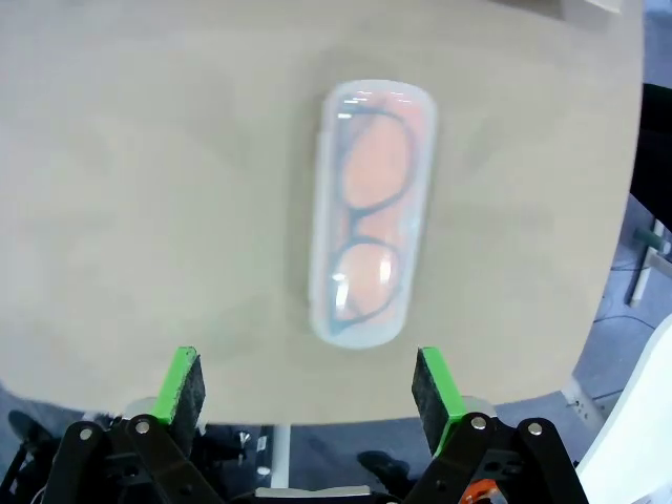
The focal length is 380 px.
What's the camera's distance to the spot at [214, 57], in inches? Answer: It's 7.6in away.
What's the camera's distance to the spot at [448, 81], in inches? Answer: It's 8.1in away.
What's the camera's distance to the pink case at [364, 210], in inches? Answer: It's 9.3in away.
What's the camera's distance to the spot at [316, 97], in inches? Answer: It's 8.2in away.
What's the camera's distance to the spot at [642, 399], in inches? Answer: It's 14.3in away.
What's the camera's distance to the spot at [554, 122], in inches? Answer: It's 8.6in away.
